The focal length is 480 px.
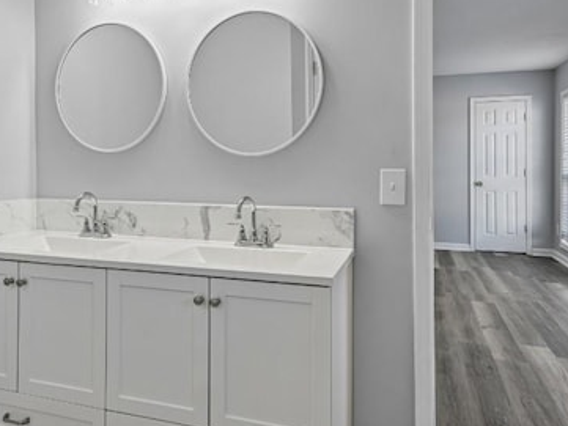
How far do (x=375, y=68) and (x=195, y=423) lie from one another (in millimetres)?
1422

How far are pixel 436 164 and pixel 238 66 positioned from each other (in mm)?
5328

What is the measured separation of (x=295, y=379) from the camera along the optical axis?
152cm

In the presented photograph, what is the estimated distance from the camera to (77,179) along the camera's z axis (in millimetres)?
2316

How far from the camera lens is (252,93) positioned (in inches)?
79.5

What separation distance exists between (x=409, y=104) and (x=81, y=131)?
60.0 inches

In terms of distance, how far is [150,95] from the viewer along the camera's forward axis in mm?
2161

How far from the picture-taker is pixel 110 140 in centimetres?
223

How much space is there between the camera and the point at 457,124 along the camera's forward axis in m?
6.71

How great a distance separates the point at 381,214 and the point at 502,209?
5.49 metres

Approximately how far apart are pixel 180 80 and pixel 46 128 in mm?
763

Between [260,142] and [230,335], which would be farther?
[260,142]

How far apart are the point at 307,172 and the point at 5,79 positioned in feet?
4.83

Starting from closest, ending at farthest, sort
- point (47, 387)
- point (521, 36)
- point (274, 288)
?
point (274, 288) < point (47, 387) < point (521, 36)

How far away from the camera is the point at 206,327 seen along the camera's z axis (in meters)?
1.59

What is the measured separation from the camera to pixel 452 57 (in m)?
5.62

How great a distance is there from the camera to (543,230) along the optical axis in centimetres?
660

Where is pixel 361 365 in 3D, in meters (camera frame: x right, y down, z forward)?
(0.30, 0.59, 1.93)

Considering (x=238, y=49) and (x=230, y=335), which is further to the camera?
(x=238, y=49)

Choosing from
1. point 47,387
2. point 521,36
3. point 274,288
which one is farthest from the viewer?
point 521,36

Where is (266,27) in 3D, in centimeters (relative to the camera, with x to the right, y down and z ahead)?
(-7, -78, 196)

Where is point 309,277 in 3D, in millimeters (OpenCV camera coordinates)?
(75, 190, 1465)
